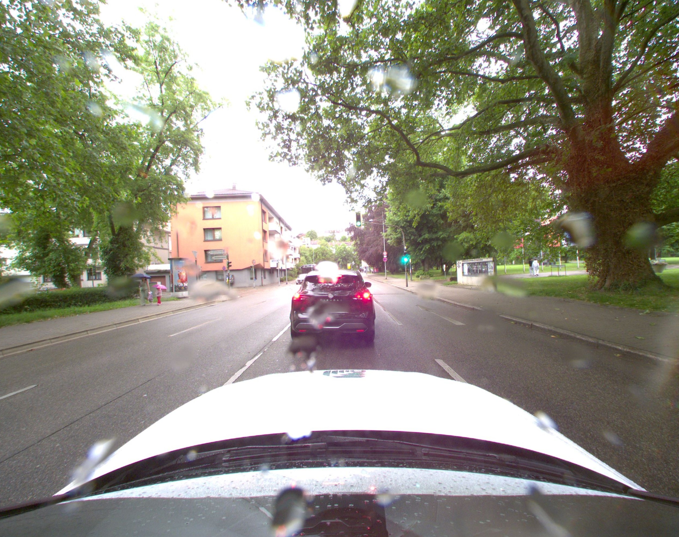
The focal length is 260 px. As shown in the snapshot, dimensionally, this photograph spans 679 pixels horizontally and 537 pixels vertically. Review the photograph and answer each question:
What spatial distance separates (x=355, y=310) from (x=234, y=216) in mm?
32718

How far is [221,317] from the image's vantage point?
10.1m

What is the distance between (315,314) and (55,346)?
731 centimetres

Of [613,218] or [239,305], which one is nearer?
[613,218]

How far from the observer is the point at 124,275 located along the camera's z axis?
17677 mm

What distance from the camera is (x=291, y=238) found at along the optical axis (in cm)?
5654

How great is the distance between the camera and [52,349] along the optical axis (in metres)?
6.60

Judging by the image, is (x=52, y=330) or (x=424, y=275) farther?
(x=424, y=275)

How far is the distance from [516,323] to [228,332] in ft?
26.1

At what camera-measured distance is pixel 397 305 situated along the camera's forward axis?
1185cm

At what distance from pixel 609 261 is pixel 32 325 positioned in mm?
20403

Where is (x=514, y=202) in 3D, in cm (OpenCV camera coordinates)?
(1208, -451, 1811)

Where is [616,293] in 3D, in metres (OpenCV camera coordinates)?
(9.34, 0.85, 8.85)

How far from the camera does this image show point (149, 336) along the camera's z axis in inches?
290

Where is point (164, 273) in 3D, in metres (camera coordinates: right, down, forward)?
(-22.67, 0.71, 34.01)

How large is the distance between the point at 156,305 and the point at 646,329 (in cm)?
1855

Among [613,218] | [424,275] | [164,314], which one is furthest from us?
[424,275]

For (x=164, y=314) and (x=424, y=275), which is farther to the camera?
(x=424, y=275)

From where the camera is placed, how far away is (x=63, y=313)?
36.0 ft

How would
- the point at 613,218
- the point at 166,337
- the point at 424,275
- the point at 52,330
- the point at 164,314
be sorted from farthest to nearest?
the point at 424,275, the point at 164,314, the point at 613,218, the point at 52,330, the point at 166,337

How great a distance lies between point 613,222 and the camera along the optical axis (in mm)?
9050

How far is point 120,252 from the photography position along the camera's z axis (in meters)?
16.7

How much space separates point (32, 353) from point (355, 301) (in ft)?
25.6
